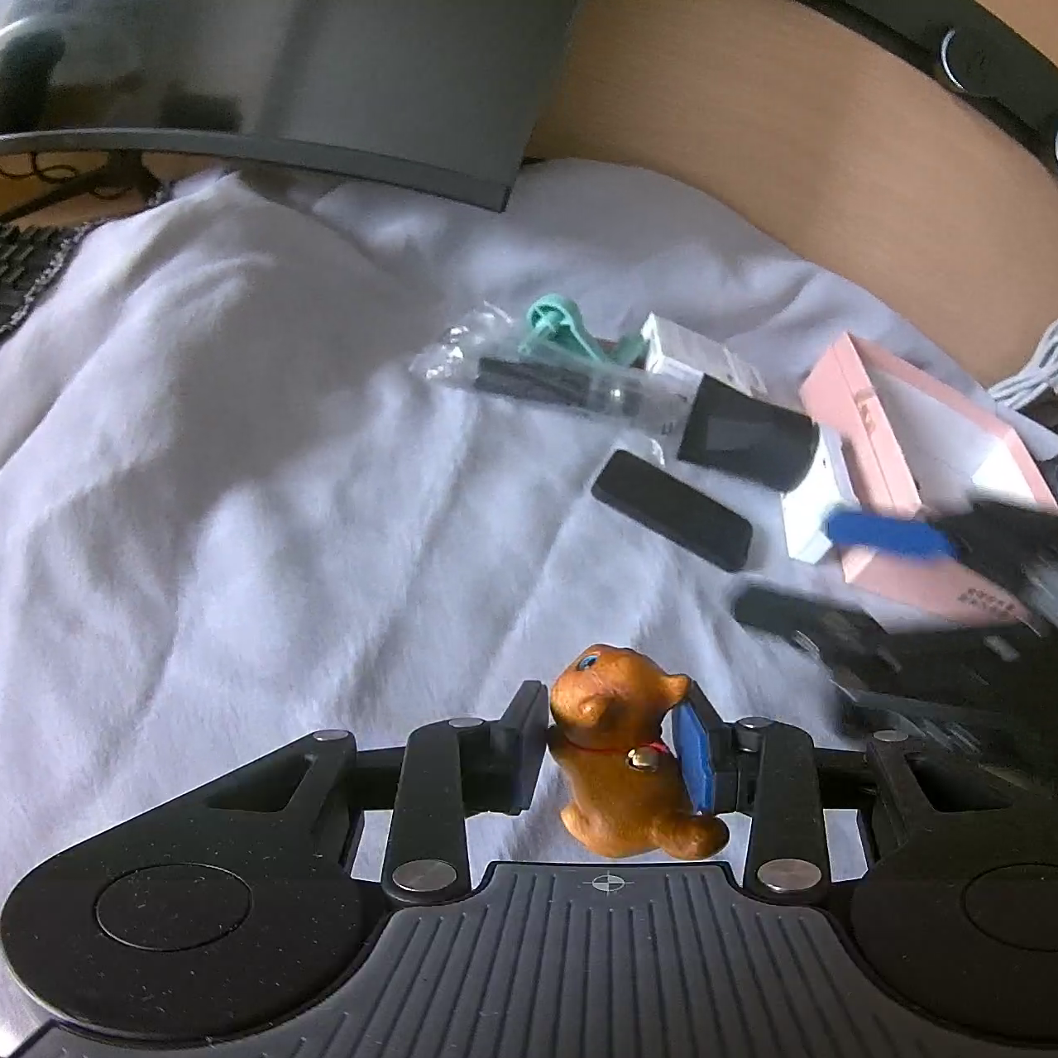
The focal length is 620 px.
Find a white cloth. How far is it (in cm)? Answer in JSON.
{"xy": [232, 462], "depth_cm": 22.4}
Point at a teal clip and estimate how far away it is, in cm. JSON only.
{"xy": [558, 327], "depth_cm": 33.0}
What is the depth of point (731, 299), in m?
0.414
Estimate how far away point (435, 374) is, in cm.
30.4
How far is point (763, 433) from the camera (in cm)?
32.5
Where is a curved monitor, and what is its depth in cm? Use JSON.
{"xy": [289, 83], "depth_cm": 25.1}
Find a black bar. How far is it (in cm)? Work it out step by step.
Position in the image: (671, 509)
Opposite edges: (602, 469), (749, 551)
Size in the image = √((749 − 602)² + (551 − 469)²) = 168 px
Physical size ≈ 8.6 cm
Distance = focal length × physical size ÷ size in the image = 620 × 8.6 ÷ 168 = 31.7 cm
